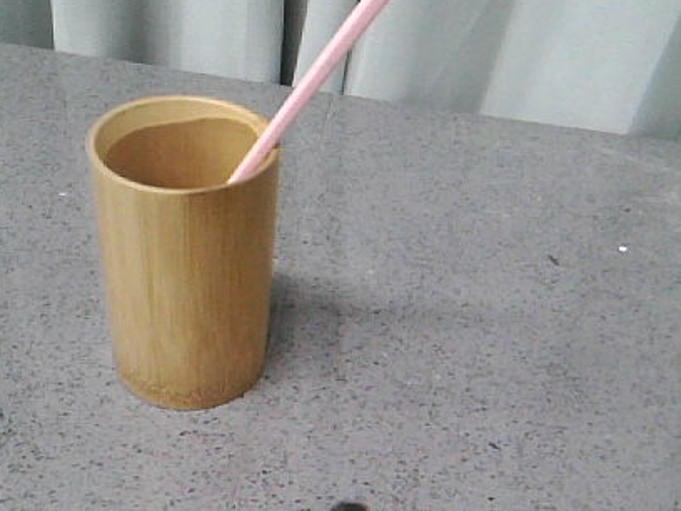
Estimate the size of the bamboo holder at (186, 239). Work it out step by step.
True size ≈ 14.7 cm
Edges: (182, 97), (182, 408)
Size in the image = 408 - 97 = 311 px
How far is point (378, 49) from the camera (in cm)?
66.1
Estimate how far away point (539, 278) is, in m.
0.523
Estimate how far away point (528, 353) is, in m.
0.469
